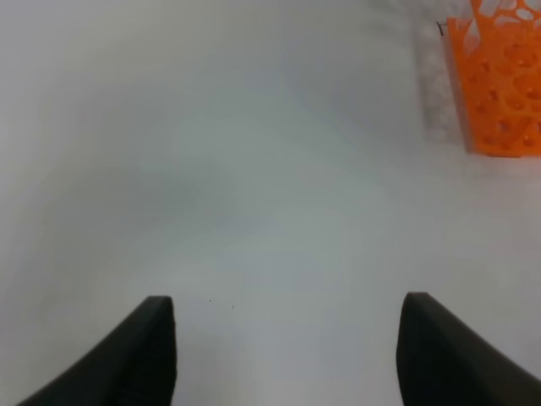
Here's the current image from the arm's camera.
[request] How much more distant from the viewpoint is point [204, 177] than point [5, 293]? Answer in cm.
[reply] Seen from the camera, point [204, 177] lies further off than point [5, 293] by about 6.1cm.
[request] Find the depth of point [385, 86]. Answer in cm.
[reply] The photo places point [385, 86] at a depth of 48.7cm.
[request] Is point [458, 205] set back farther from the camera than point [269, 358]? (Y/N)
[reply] Y
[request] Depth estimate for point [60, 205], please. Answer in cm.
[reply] Along the camera's viewing axis, point [60, 205] is 39.6cm out.
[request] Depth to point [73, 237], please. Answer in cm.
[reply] From where the picture was taken, point [73, 237] is about 38.3cm away.
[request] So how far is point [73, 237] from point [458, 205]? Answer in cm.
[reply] Point [458, 205] lies at a distance from point [73, 237] of about 30.4cm.
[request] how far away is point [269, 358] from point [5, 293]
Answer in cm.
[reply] As the crow flies, point [5, 293] to point [269, 358] is 18.8cm.
